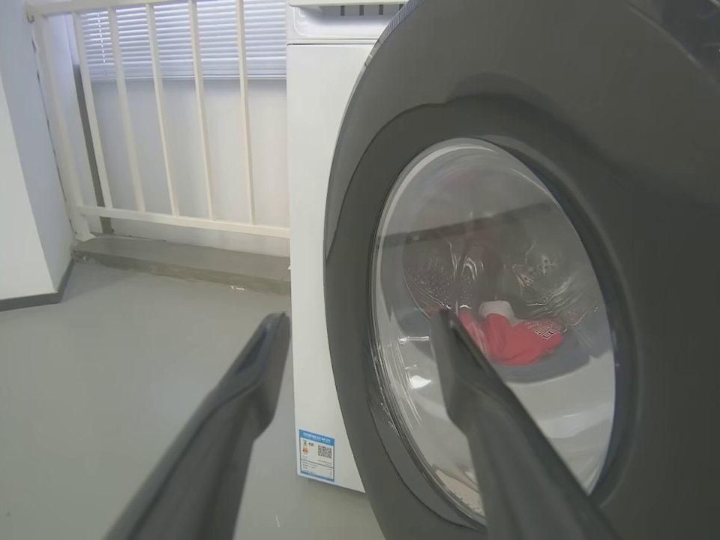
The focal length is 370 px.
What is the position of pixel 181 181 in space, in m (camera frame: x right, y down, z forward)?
(-0.662, -0.331, 1.338)

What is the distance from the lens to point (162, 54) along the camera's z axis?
1.14 metres

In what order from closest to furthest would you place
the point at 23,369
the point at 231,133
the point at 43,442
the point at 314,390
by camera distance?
1. the point at 314,390
2. the point at 43,442
3. the point at 23,369
4. the point at 231,133

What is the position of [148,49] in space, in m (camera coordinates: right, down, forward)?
(-0.689, -0.720, 1.136)

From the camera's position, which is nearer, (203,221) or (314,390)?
(314,390)

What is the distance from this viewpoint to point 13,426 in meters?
0.76

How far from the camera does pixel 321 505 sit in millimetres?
638

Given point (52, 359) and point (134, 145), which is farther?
point (134, 145)

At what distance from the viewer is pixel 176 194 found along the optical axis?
136.4 cm

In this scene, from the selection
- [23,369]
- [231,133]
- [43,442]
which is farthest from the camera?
[231,133]

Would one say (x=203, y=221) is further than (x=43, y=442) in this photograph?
Yes

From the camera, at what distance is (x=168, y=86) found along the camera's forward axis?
3.901 ft

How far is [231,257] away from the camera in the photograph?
1430 mm

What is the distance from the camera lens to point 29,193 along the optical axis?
109.4cm

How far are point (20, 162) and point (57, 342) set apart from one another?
0.55 m

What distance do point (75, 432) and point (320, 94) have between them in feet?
2.81

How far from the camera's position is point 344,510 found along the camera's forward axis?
0.63 meters

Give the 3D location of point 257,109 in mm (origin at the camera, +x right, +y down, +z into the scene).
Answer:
(-334, -525, 1174)

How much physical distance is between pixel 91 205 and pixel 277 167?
2.656 ft

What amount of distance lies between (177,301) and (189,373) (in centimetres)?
42.9

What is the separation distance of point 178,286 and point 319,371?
3.377ft

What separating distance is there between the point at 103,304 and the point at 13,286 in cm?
27.2

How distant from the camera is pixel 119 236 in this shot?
5.049 ft
